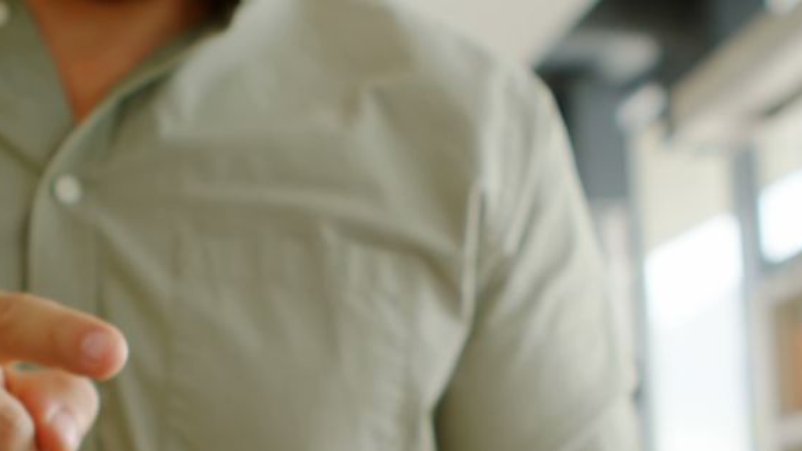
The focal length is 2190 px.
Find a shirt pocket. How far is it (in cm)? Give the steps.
Location: (303, 366)
Edge pixels: (163, 415), (455, 313)
Size in pixels = sqrt((455 - 163)**2 + (415 - 313)**2) = 309 px
Actual size ~ 14.0 cm
Distance from the camera = focal length * actual size / size in pixels = 2190 * 14.0 / 309 = 99.2 cm
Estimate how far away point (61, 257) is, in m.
0.979
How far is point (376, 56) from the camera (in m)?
1.084
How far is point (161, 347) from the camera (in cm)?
98.2
